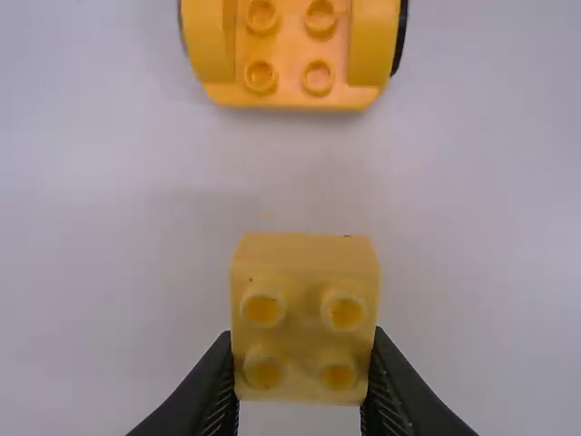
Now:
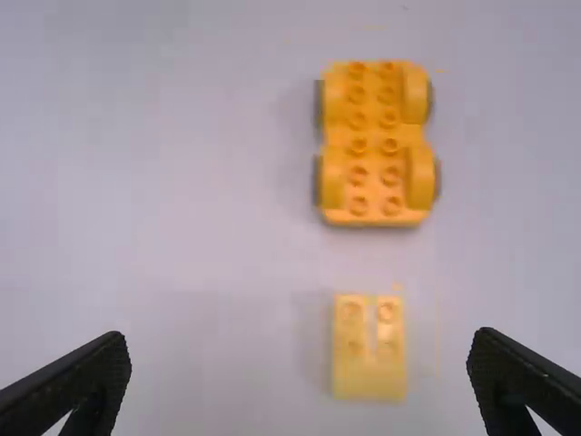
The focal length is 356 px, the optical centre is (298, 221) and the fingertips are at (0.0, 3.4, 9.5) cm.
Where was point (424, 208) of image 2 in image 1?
[372, 84]
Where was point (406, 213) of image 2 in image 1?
[342, 92]
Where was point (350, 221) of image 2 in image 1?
[247, 104]
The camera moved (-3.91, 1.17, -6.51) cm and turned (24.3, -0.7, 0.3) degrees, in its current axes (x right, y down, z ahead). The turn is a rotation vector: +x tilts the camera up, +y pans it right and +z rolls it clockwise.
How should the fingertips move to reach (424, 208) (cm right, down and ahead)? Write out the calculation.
In image 1: (372, 84)
Lens distortion: small
With the camera's turn undone = (372, 84) rotated by (-24.3, 0.7, -0.3) degrees = (371, 241)
Shift in x = 371 − 424 = -53 px
Pixels from centre = 371 − 298 = 73 px
Depth = (focal length × move right − pixels from centre × move ahead) / shift = (356 × (-3.91) − 73 × (-6.51)) / (-53) = (-1391.96 − (-475.23)) / (-53) = -916.73 / (-53) = 17.3 cm
Right of the camera = (x − centre x) × depth / focal length = (424 − 298) × 17.3 / 356 = 6.1 cm
Down from the camera = (y − centre y) × depth / focal length = (208 − 221) × 17.3 / 356 = -0.6 cm
Offset = (right, down, depth) − fingertips = (6.1, -0.6, 17.3) − (0.0, 3.4, 9.5) = (6.1, -4.0, 7.8) cm
Between the fingers? no
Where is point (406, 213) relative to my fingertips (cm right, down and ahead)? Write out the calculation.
In image 1: (342, 92)
Lens distortion: small
With the camera's turn undone = (342, 92) rotated by (-24.3, 0.7, -0.3) degrees = (344, 248)
Shift in x = 344 − 406 = -62 px
Pixels from centre = 344 − 298 = 46 px
Depth = (focal length × move right − pixels from centre × move ahead) / shift = (356 × (-3.91) − 46 × (-6.51)) / (-62) = (-1391.96 − (-299.46)) / (-62) = -1092.5 / (-62) = 17.6 cm
Right of the camera = (x − centre x) × depth / focal length = (406 − 298) × 17.6 / 356 = 5.3 cm
Down from the camera = (y − centre y) × depth / focal length = (213 − 221) × 17.6 / 356 = -0.4 cm
Offset = (right, down, depth) − fingertips = (5.3, -0.4, 17.6) − (0.0, 3.4, 9.5) = (5.3, -3.8, 8.1) cm
Between the fingers? no
